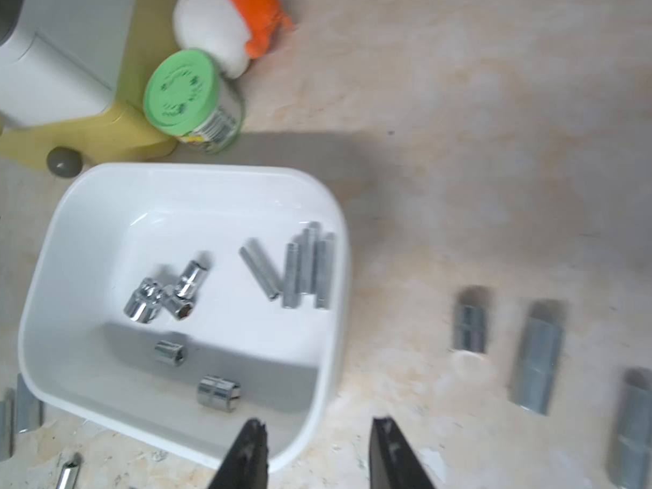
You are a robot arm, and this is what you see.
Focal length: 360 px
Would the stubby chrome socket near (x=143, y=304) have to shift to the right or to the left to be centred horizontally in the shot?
right

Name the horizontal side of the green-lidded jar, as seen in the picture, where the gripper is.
right

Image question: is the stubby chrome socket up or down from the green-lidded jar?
down

